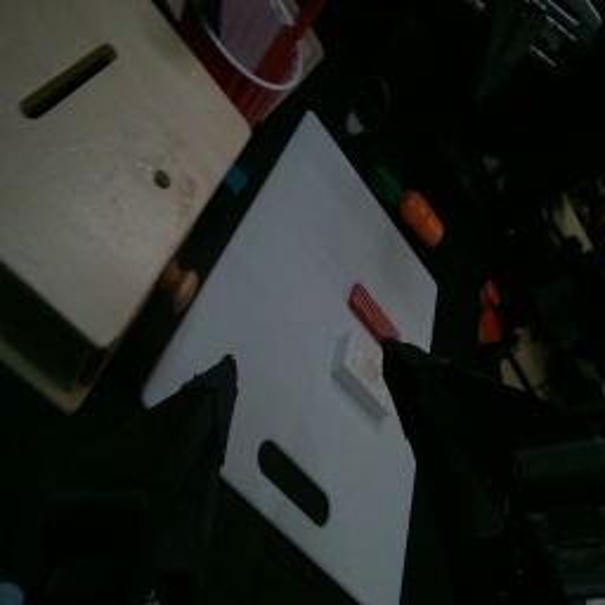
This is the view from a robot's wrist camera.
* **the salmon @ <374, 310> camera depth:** 418mm.
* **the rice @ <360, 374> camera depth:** 356mm.
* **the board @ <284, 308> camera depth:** 350mm.
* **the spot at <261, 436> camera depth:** 296mm.
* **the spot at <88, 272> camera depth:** 152mm.
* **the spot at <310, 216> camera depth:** 411mm.
